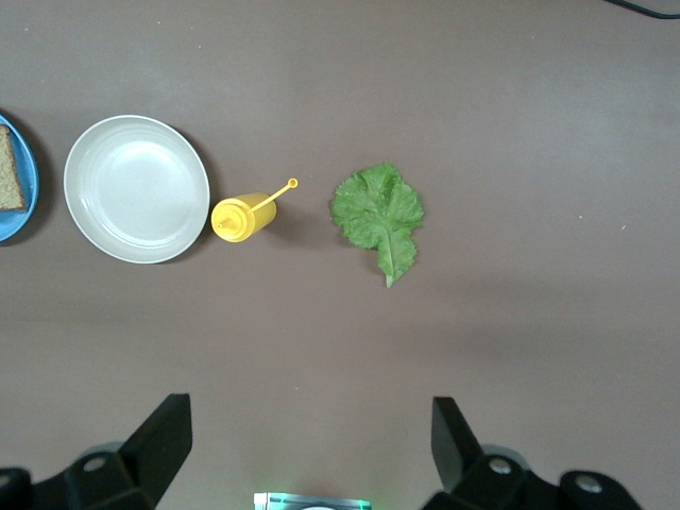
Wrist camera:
Input: How should the TCP move vertically in its camera image, up or down, to point straight at the yellow squeeze bottle located at column 245, row 215?
Output: up
Input: How should the TCP move vertically in its camera image, up or down, to point straight at the lettuce leaf located at column 379, row 215?
Output: up
Input: How far across, left or right, is the lettuce leaf located at column 379, row 215 from the jaws?
Output: right: 2.6 inches
Input: Could you work out how far sideways the hand has to go to line up with the yellow squeeze bottle located at column 245, row 215?
Output: left: 3.5 inches
